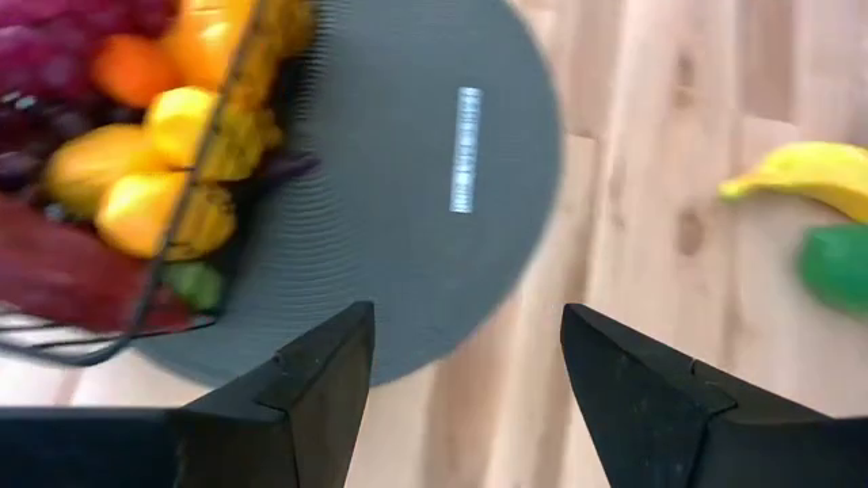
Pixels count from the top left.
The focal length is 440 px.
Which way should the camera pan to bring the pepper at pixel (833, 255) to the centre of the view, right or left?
right
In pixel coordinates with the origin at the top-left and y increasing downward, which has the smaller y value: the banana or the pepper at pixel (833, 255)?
the banana
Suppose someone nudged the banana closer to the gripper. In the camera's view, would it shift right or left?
left
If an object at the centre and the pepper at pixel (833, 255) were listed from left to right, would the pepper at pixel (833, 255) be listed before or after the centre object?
after
